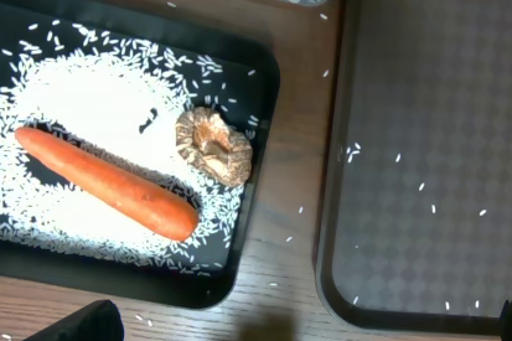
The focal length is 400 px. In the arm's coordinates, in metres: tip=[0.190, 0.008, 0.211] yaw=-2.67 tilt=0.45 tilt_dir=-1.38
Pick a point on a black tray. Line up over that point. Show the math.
Black tray: at (0, 3)
Going straight down, the gripper lands at: (274, 211)
Gap right in the image: about -0.195 m
Gap up in the image: about 0.149 m
Image right, in the arm's axes = (cos(yaw), sin(yaw)) = (cos(-2.67), sin(-2.67)) = (-0.891, -0.454)
Image up, in the arm's axes = (-sin(yaw), cos(yaw)) = (0.454, -0.891)
Move = gap right * image right + gap up * image up = -0.195 * (-0.891, -0.454) + 0.149 * (0.454, -0.891) = (0.241, -0.044) m
Target = tip + move = (0.190, 0.008) + (0.241, -0.044) = (0.431, -0.036) m
Distance to move = sqrt(0.241^2 + (-0.044)^2) = 0.245 m
Already lined up (within 0.02 m)? 0.245 >= 0.02, so no
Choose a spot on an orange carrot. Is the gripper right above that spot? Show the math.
Orange carrot: at (143, 201)
Going straight down, the gripper lands at: (274, 211)
Gap right in the image: about -0.091 m
Gap up in the image: about 0.011 m
Image right, in the arm's axes = (cos(yaw), sin(yaw)) = (cos(-2.67), sin(-2.67)) = (-0.891, -0.454)
Image up, in the arm's axes = (-sin(yaw), cos(yaw)) = (0.454, -0.891)
Move = gap right * image right + gap up * image up = -0.091 * (-0.891, -0.454) + 0.011 * (0.454, -0.891) = (0.086, 0.032) m
Target = tip + move = (0.190, 0.008) + (0.086, 0.032) = (0.276, 0.040) m
Distance to move = sqrt(0.086^2 + 0.032^2) = 0.092 m
Lined up (within 0.02 m)? 0.092 >= 0.02, so no
